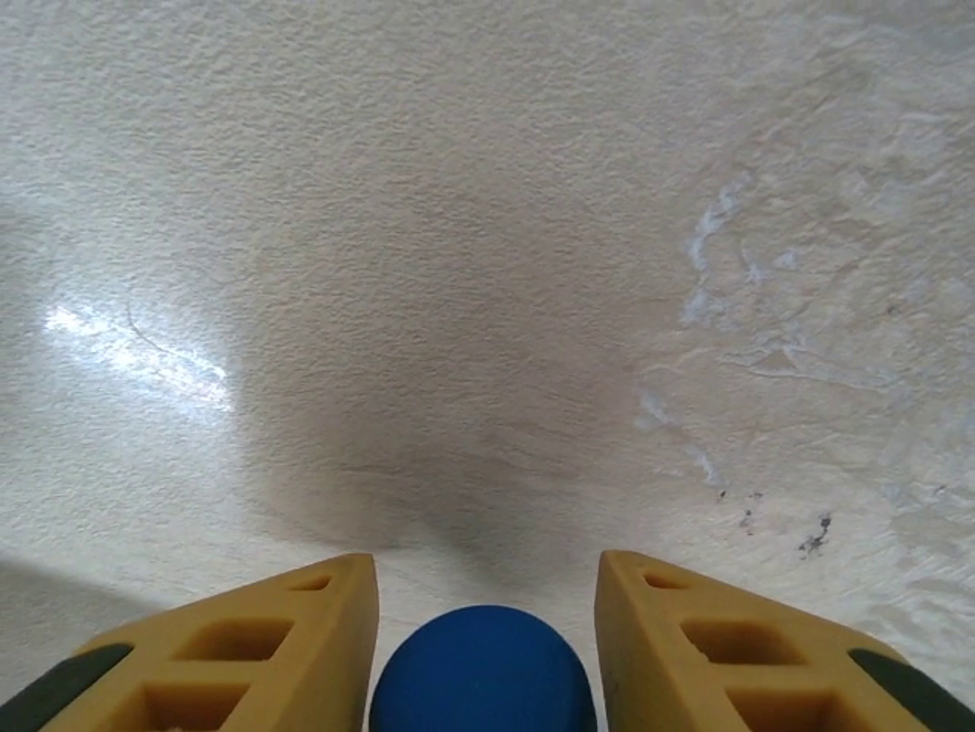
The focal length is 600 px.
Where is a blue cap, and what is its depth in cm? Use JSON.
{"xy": [485, 667], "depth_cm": 7.3}
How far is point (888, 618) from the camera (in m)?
0.13
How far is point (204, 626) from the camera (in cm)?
6.9
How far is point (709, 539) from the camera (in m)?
0.11
